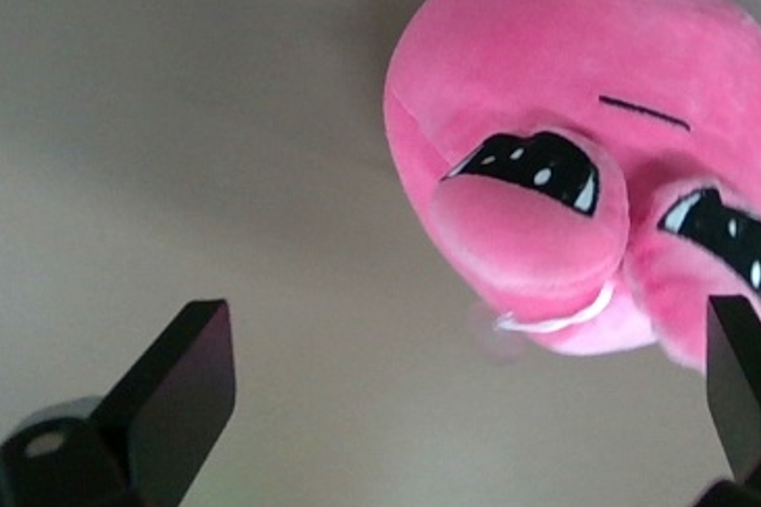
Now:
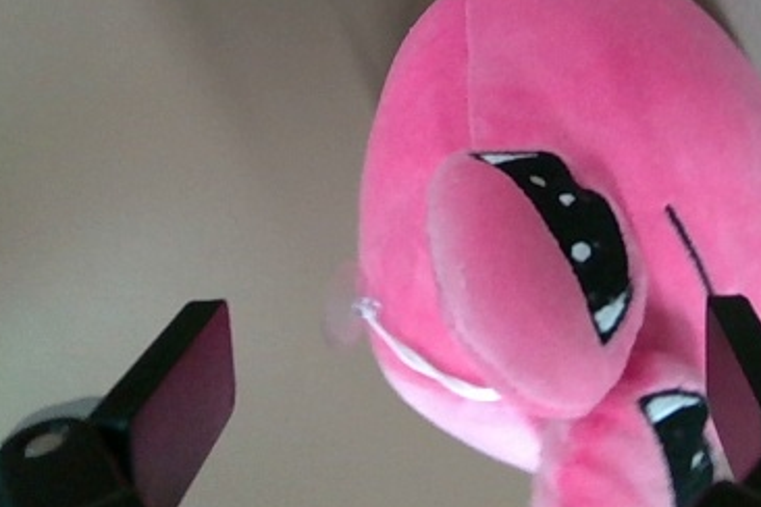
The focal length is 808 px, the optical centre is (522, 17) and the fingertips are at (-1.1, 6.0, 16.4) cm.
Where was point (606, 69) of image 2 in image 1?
[493, 54]
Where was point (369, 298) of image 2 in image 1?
[502, 315]
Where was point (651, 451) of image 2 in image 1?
[687, 247]
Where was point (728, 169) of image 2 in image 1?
[619, 40]
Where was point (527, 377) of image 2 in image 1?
[552, 273]
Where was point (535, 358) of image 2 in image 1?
[547, 259]
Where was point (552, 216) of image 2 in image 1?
[509, 172]
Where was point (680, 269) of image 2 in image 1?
[641, 125]
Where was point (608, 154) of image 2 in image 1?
[535, 101]
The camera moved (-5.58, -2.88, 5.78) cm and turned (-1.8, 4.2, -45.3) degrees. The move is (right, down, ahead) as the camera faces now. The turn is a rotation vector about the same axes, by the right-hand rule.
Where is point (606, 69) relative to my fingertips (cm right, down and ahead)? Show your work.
Same point in image 1: (493, 54)
Lens distortion: small
Without the rotation = (493, 54) rotated by (1.8, -4.2, 45.3) degrees = (431, -23)
Disparity in x = 431 - 606 = -175 px
Pixels from centre = 431 - 522 = -91 px
Depth = (focal length × move right - pixels from centre × move ahead) / disparity = (808 × (-5.58) - (-91) × 5.78) / (-175) = (-4508.64 - (-525.98)) / (-175) = -3982.66 / (-175) = 22.8 cm
Right of the camera = (x - centre x) × depth / focal length = (606 - 522) × 22.8 / 808 = 2.4 cm
Down from the camera = (y - centre y) × depth / focal length = (69 - 17) × 22.8 / 808 = 1.5 cm
Offset = (right, down, depth) - fingertips = (2.4, 1.5, 22.8) - (-1.1, 6.0, 16.4) = (3.5, -4.5, 6.4) cm
Between the fingers? no
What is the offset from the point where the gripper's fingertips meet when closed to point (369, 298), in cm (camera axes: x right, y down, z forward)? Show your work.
Same point in image 1: (502, 315)
Lens distortion: small
Without the rotation = (502, 315) rotated by (1.8, -4.2, 45.3) degrees = (251, 168)
Disparity in y = 168 - 298 = -130 px
Pixels from centre = 168 - 17 = 151 px
Depth = (focal length × move down - pixels from centre × move ahead) / disparity = (808 × (-2.88) - 151 × 5.78) / (-130) = (-2327.04 - 872.78) / (-130) = -3199.82 / (-130) = 24.6 cm
Right of the camera = (x - centre x) × depth / focal length = (369 - 522) × 24.6 / 808 = -4.7 cm
Down from the camera = (y - centre y) × depth / focal length = (298 - 17) × 24.6 / 808 = 8.6 cm
Offset = (right, down, depth) - fingertips = (-4.7, 8.6, 24.6) - (-1.1, 6.0, 16.4) = (-3.6, 2.6, 8.2) cm
Between the fingers? no
